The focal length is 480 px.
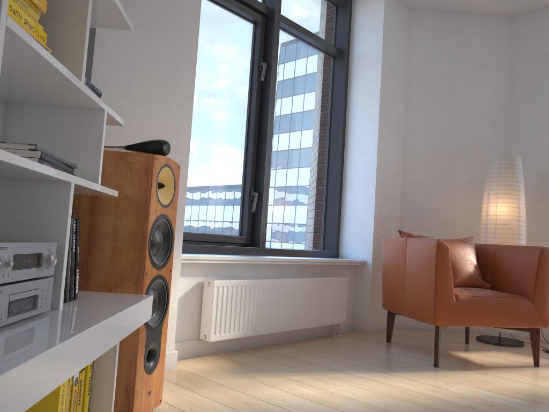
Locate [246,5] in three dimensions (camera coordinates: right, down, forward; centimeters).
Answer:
(-21, -149, 355)

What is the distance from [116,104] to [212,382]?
4.71 feet

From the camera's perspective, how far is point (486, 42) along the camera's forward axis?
4508mm

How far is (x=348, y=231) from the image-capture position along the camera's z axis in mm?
4186

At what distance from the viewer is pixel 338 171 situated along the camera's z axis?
14.0ft

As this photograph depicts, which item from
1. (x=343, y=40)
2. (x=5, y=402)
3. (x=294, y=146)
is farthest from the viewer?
(x=343, y=40)

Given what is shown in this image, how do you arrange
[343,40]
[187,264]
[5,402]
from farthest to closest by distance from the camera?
[343,40] → [187,264] → [5,402]

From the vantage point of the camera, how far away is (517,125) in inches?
173

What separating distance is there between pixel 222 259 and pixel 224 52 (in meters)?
1.53

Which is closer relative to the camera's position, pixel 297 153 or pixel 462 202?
pixel 297 153

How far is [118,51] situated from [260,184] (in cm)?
153

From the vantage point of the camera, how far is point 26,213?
124cm

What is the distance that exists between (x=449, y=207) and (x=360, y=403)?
267 centimetres

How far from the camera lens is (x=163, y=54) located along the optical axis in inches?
98.3

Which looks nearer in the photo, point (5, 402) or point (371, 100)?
point (5, 402)

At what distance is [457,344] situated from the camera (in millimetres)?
3723

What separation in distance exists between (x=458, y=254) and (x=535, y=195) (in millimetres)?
1399

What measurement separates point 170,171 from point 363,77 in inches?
110

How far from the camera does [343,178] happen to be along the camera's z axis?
4.28m

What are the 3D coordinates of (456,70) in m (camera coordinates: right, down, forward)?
(1.71, -1.28, 4.48)

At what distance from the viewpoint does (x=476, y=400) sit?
7.64 feet

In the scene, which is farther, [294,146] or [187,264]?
[294,146]

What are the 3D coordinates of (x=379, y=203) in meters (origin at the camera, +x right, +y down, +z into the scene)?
(0.90, -0.02, 4.09)
